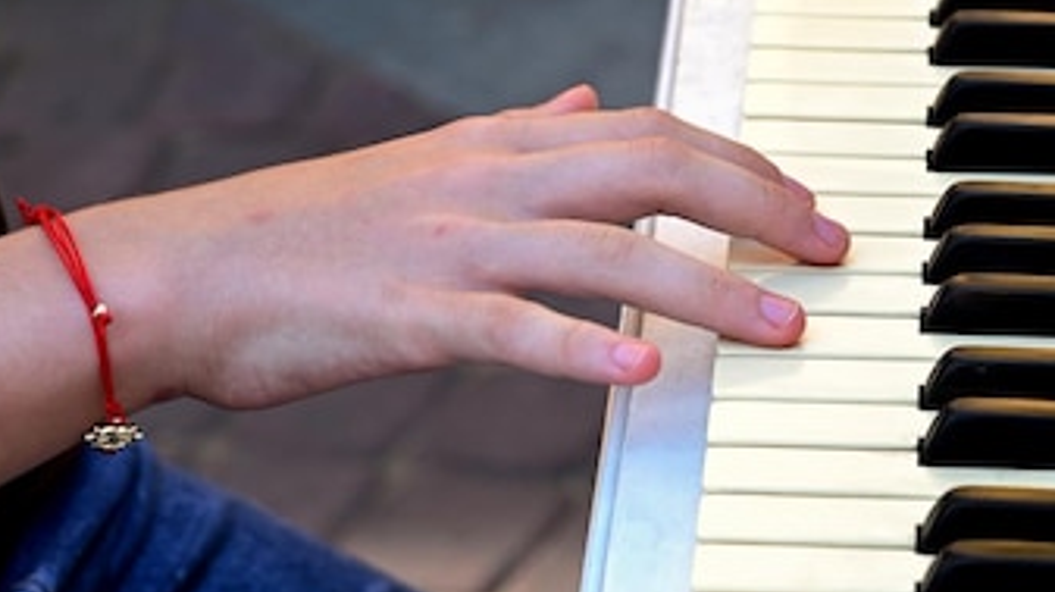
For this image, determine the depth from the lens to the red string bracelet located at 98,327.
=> About 84 cm.
